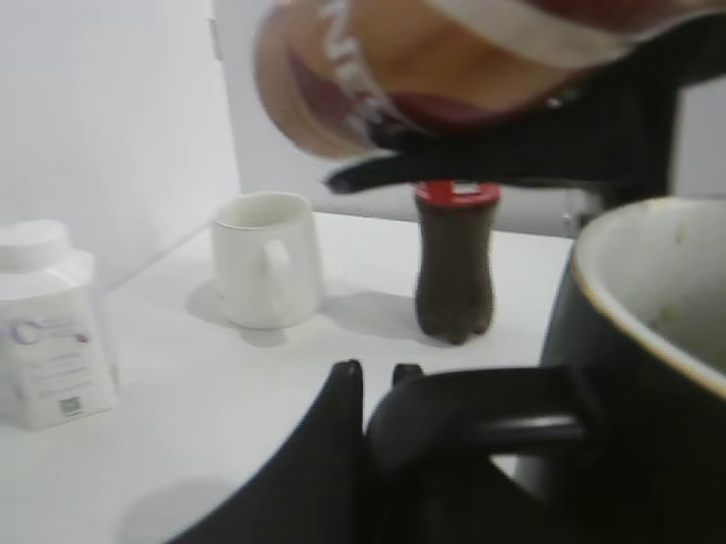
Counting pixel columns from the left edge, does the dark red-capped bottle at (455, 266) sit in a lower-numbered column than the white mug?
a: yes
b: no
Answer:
b
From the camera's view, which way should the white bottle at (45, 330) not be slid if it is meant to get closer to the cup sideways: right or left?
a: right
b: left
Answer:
b
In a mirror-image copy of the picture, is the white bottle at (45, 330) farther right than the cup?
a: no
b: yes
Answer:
b
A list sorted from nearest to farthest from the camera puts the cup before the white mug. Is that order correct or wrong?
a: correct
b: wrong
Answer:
a
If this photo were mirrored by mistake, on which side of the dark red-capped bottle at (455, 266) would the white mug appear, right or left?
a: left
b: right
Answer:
b
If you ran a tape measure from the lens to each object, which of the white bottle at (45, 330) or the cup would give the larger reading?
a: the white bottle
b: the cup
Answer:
a
